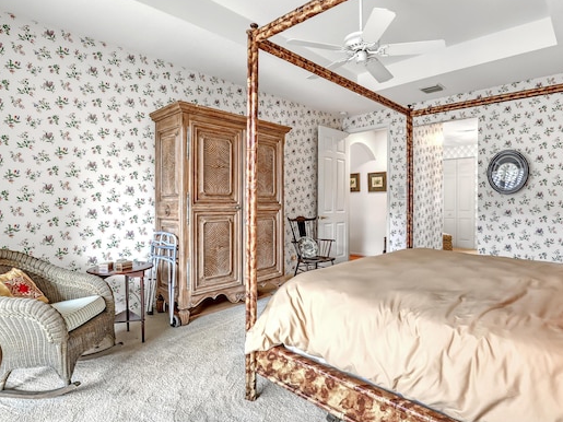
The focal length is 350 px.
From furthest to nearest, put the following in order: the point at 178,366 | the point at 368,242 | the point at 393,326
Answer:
the point at 368,242 → the point at 178,366 → the point at 393,326

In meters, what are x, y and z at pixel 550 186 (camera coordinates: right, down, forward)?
(3.03, -0.28, 3.84)

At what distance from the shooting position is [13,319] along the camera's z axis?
1.99 m

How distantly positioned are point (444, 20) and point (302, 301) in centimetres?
294

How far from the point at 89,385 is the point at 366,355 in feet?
5.51

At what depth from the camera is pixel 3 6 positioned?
8.86 feet

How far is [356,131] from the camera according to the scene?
5.75m

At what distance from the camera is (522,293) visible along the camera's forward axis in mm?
1627

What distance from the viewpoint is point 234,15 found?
3.09 metres

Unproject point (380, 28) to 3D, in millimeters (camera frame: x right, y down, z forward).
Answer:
(660, -1204, 2277)

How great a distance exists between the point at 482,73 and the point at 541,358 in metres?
3.63

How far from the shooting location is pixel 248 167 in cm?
192

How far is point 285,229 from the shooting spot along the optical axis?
5.00 m

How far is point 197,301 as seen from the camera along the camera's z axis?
3277mm

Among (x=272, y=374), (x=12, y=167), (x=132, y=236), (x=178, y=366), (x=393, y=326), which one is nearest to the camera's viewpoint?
(x=393, y=326)

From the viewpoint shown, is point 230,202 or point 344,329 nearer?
point 344,329

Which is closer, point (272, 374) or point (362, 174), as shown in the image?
point (272, 374)

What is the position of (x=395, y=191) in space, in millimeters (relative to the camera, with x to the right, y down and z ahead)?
(1708, -288, 5195)

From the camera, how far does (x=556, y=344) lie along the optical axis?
3.60 feet

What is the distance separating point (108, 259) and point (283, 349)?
2238mm

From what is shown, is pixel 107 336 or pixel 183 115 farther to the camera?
pixel 183 115

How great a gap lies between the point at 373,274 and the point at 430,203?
4.54 meters

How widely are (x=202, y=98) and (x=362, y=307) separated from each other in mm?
3259
